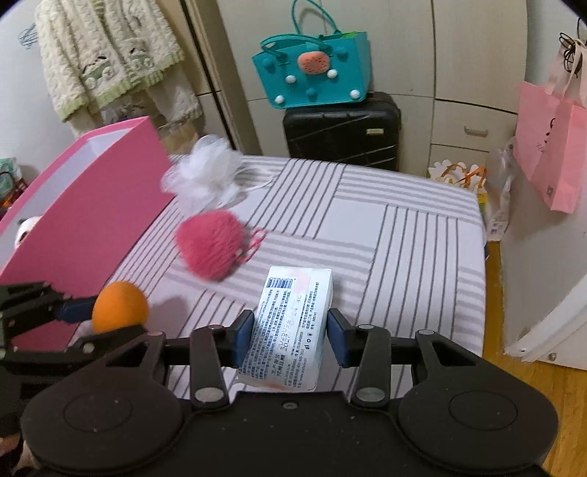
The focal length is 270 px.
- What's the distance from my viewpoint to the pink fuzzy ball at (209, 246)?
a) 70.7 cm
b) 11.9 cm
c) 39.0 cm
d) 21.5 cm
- d
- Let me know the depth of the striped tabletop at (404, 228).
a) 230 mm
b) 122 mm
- a
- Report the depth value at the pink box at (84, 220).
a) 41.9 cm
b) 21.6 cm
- b
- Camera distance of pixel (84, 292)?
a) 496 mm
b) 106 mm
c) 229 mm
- c
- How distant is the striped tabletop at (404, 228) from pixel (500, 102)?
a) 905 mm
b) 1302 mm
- a
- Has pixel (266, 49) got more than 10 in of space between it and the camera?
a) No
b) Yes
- b
